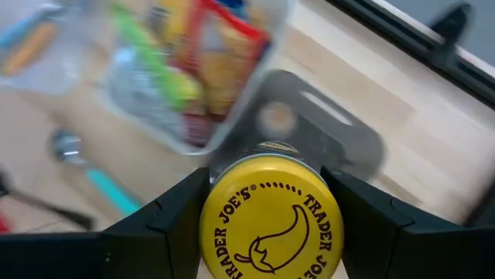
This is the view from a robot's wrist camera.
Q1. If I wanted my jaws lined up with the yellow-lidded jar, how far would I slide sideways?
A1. 3 mm left

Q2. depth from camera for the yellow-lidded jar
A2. Approx. 78 mm

